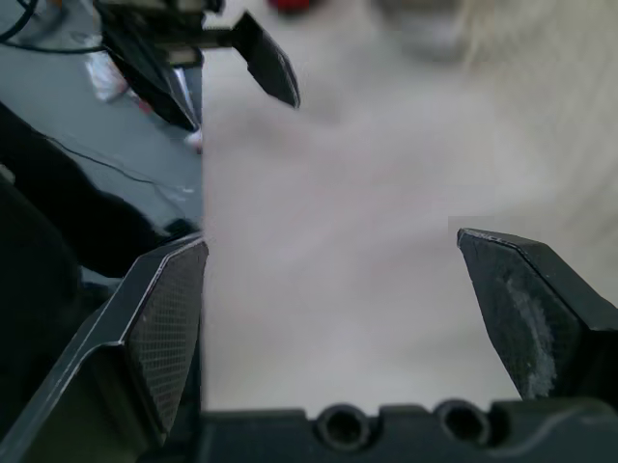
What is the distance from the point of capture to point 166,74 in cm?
22.0

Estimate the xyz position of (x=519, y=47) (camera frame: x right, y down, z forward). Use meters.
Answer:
(0.153, -0.132, 0.267)

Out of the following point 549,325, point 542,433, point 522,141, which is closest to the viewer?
point 542,433

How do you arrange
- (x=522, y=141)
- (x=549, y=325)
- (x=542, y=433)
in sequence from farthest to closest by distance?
(x=522, y=141)
(x=549, y=325)
(x=542, y=433)

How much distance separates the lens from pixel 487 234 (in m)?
0.091

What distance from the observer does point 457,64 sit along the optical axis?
0.283 meters

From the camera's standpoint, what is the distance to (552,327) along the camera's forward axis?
0.215 ft

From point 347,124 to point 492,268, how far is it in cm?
22.5

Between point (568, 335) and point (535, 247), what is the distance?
2.1cm

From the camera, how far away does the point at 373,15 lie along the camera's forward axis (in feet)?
1.123

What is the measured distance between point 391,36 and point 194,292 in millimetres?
311

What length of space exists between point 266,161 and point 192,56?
0.299 feet

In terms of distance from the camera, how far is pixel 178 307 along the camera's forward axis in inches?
3.13

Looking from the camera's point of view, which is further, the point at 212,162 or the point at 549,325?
the point at 212,162

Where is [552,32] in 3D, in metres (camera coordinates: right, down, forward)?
(0.174, -0.141, 0.262)

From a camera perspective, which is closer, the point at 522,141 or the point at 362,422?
the point at 362,422

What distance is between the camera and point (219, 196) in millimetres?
303

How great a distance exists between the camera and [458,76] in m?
0.278

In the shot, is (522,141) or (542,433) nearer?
(542,433)

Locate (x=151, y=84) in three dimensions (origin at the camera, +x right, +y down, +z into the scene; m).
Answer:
(-0.091, -0.086, 0.219)

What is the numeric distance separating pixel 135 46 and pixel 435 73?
8.29 inches

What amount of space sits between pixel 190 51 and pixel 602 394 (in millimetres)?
281

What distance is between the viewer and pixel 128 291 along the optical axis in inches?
2.70
